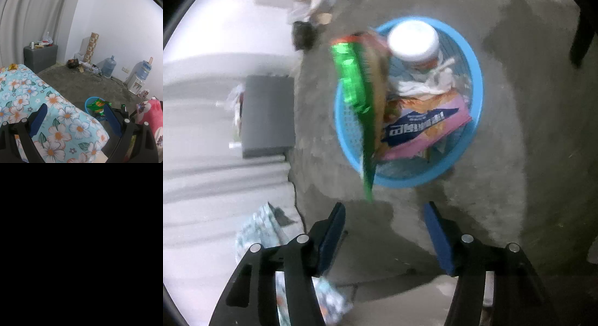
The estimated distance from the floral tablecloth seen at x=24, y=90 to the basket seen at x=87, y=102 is 22 in.
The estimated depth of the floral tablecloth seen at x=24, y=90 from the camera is 9 in.
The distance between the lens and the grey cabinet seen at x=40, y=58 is 41 in.
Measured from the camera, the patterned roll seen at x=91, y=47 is 59 in away.
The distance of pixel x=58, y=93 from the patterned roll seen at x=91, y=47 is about 58 in.
